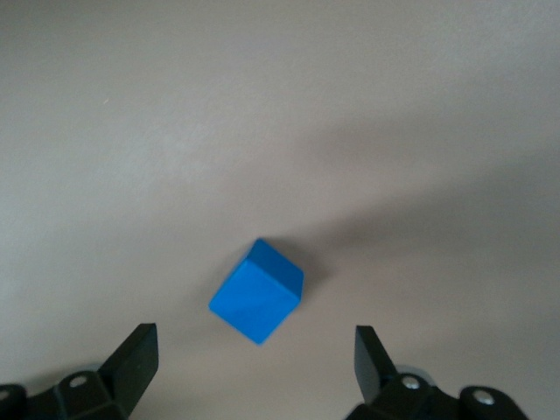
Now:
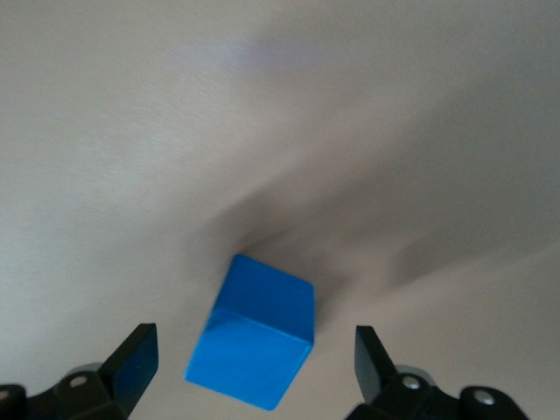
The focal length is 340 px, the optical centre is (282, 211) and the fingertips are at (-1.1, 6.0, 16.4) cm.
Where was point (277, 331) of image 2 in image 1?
[279, 285]
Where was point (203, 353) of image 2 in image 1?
[227, 290]
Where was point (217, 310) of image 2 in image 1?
[245, 262]
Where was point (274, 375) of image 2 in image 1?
[268, 316]
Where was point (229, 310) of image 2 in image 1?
[253, 264]
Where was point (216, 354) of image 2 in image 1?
[235, 293]
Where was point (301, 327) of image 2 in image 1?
[294, 287]
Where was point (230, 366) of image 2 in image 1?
[241, 303]
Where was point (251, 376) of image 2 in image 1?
[253, 314]
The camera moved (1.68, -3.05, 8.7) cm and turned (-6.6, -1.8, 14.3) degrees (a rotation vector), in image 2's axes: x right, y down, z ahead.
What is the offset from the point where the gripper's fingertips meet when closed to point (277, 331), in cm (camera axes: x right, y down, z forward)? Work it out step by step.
In image 1: (279, 285)
Lens distortion: small
Corrected for the turn = (279, 285) rotated by (6.6, 1.8, -14.3) degrees = (303, 242)
Shift in y = 242 - 331 = -89 px
Pixels from centre = 242 - 211 = 31 px
Depth = (focal length * move down - pixels from centre * move ahead) / shift = (340 * (-3.05) - 31 * 8.7) / (-89) = (-1037 - 269.7) / (-89) = -1306.7 / (-89) = 14.7 cm
Right of the camera = (x - centre x) * depth / focal length = (277 - 282) * 14.7 / 340 = -0.2 cm
Down from the camera = (y - centre y) * depth / focal length = (331 - 211) * 14.7 / 340 = 5.2 cm
From the fingertips = (right, down, depth) - fingertips = (-0.2, 5.2, 14.7) - (-1.1, 6.0, 16.4) = (0.9, -0.8, -1.7) cm
If I closed now, would that point be between the fingertips? yes
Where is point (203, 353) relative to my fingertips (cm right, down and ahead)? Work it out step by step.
In image 1: (227, 290)
Lens distortion: small
Corrected for the turn = (227, 290) rotated by (6.6, 1.8, -14.3) degrees = (255, 259)
Shift in y = 259 - 353 = -94 px
Pixels from centre = 259 - 211 = 48 px
Depth = (focal length * move down - pixels from centre * move ahead) / shift = (340 * (-3.05) - 48 * 8.7) / (-94) = (-1037 - 417.6) / (-94) = -1454.6 / (-94) = 15.5 cm
Right of the camera = (x - centre x) * depth / focal length = (203 - 282) * 15.5 / 340 = -3.6 cm
Down from the camera = (y - centre y) * depth / focal length = (353 - 211) * 15.5 / 340 = 6.5 cm
From the fingertips = (right, down, depth) - fingertips = (-3.6, 6.5, 15.5) - (-1.1, 6.0, 16.4) = (-2.5, 0.5, -0.9) cm
If I closed now, would that point be between the fingertips? maybe
